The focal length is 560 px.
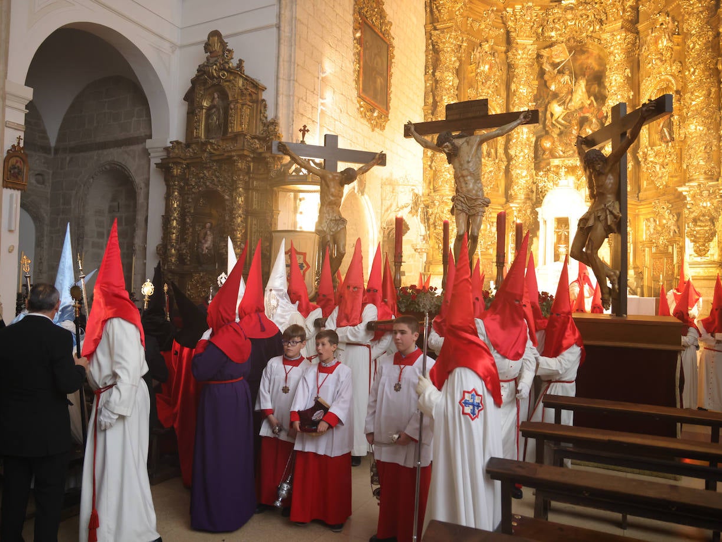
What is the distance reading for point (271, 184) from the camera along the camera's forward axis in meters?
10.3

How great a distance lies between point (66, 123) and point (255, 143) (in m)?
6.16

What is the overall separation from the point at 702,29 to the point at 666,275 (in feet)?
18.7

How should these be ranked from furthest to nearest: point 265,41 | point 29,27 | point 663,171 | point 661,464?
1. point 663,171
2. point 265,41
3. point 29,27
4. point 661,464

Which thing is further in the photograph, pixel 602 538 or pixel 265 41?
pixel 265 41

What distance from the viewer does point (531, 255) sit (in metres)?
5.66

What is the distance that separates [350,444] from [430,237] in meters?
12.6

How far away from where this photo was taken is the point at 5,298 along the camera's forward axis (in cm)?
843

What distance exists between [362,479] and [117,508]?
2.37 metres

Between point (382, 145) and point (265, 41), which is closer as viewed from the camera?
point (265, 41)

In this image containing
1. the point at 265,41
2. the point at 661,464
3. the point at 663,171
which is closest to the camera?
the point at 661,464

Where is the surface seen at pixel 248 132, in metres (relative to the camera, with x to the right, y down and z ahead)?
(-2.12, -2.60, 10.52)

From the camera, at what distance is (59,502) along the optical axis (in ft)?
11.2

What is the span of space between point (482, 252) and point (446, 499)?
43.7 ft

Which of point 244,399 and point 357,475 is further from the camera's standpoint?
point 357,475

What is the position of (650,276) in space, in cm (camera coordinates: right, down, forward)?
(731, 13, 1421)

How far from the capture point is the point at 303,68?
1110 centimetres

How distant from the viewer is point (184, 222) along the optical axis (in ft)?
37.2

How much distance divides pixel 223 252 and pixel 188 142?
2.36m

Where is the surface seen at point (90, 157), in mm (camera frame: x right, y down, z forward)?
(-6369, -2663, 13165)

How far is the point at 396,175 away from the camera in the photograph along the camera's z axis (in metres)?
15.3

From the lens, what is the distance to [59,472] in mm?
3431

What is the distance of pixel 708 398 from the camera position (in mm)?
8377
